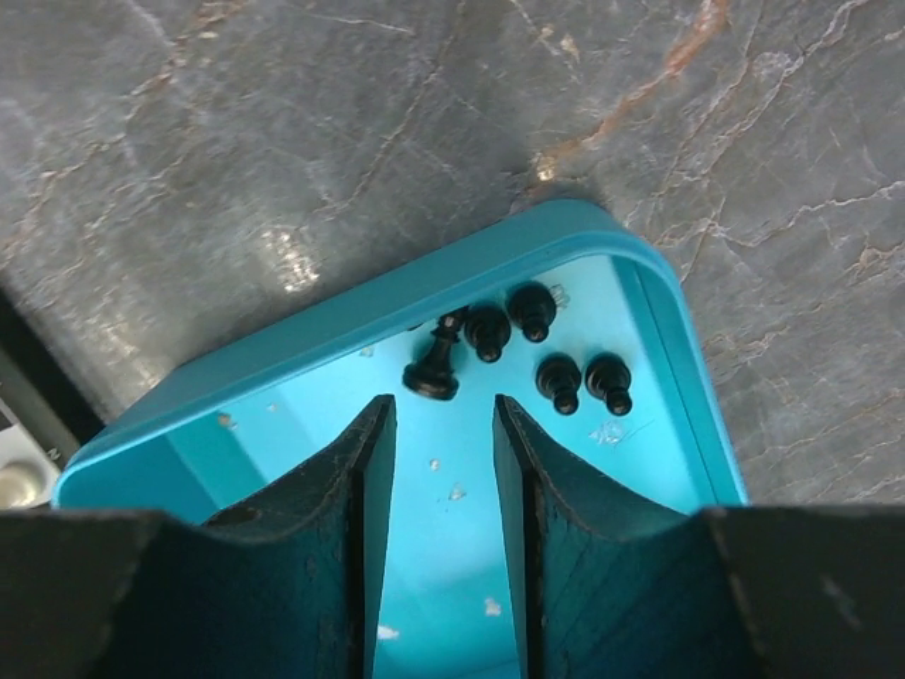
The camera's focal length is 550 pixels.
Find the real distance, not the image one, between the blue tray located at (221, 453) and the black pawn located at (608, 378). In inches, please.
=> 5.8
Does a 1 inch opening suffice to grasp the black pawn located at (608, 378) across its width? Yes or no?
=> Yes.
